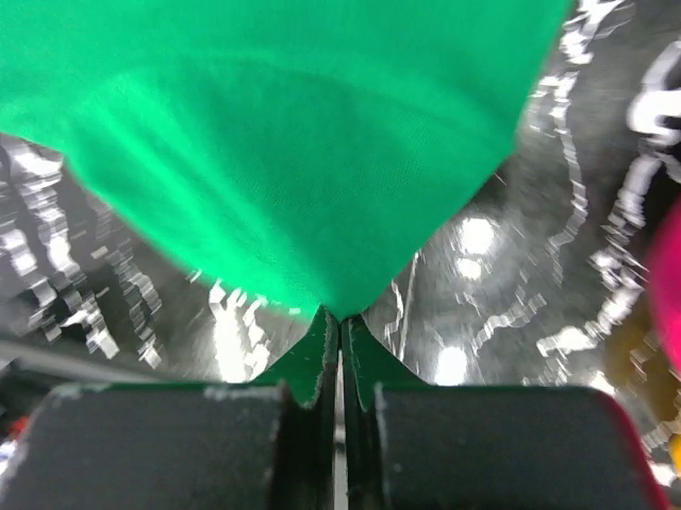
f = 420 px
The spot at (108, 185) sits 20 cm from the camera.
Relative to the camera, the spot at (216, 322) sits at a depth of 24 cm.
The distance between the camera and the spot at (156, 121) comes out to 18 cm.
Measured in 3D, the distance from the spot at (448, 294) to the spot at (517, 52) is 10 cm.
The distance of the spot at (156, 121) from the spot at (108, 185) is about 5 cm.
